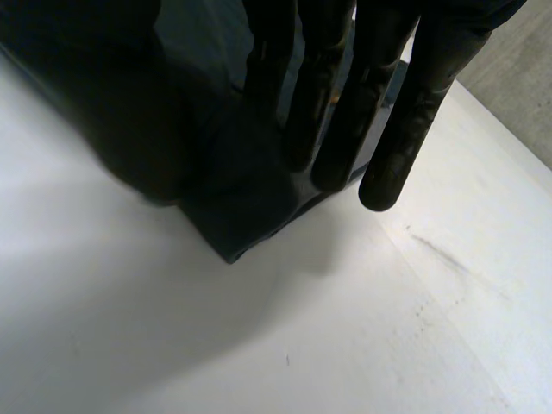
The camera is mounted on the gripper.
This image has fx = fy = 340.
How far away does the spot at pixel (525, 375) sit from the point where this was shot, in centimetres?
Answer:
17.5cm
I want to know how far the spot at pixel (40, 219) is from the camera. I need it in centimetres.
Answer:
10.2cm
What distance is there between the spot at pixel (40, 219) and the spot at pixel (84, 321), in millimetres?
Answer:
35mm
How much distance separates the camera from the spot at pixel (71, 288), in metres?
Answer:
0.095m
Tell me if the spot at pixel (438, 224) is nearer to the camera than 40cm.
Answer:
Yes
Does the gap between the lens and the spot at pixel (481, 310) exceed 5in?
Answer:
Yes
